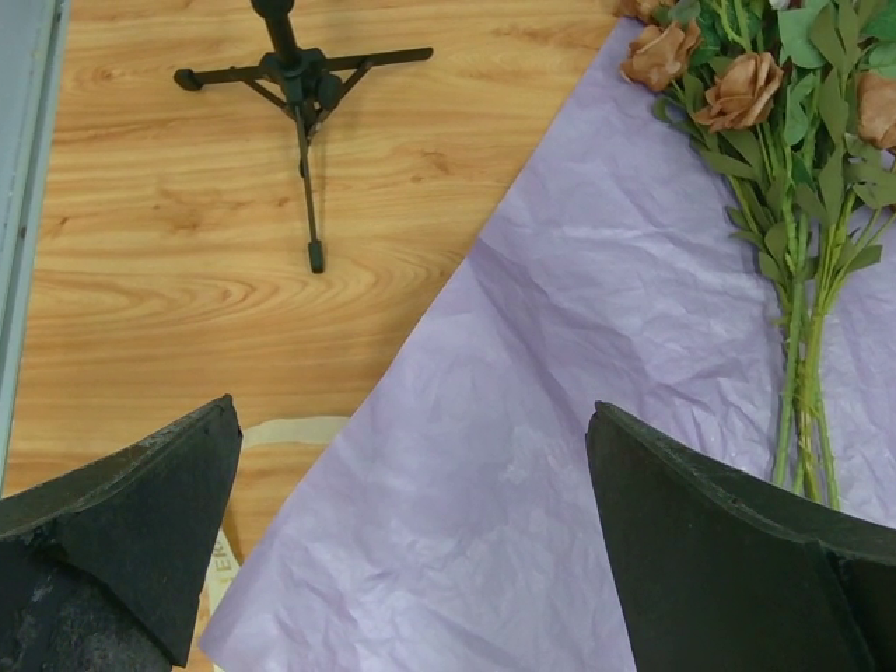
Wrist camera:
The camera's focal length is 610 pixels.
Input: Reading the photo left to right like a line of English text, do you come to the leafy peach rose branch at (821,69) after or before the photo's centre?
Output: After.
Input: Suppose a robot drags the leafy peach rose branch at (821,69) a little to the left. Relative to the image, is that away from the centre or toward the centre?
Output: Toward the centre.
